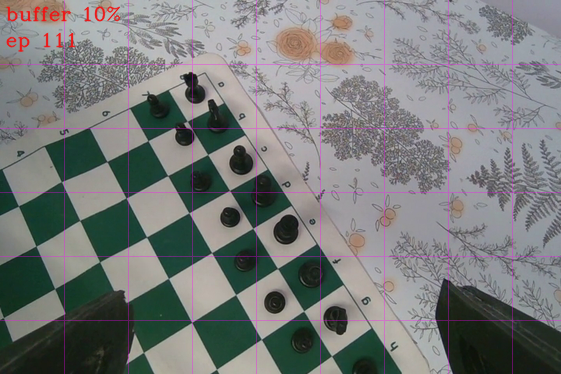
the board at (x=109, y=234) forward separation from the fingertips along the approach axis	0.144 m
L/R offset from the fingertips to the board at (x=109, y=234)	Left by 0.143 m
